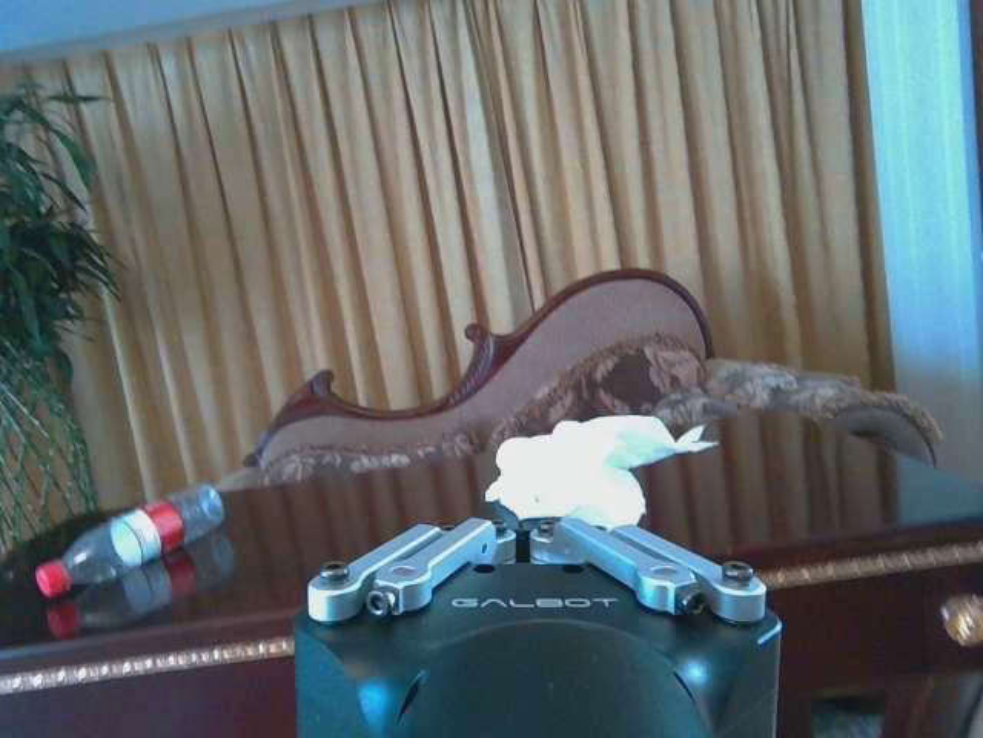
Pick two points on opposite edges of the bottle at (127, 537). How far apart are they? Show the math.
Physical size ≈ 6.2 cm
Opposite edges: (118, 517), (140, 564)
Apparent size = √((140 - 118)² + (564 - 517)²) = 52 px
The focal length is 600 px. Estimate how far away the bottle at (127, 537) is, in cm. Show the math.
Distance = focal length · physical size / apparent size = 600 · 6.2 / 52 = 71.5 cm
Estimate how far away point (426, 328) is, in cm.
265.9
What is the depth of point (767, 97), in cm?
250.3
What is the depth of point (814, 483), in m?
0.629
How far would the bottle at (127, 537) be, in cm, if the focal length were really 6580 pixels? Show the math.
Distance = focal length · physical size / apparent size = 6580 · 6.2 / 52 = 784.5 cm
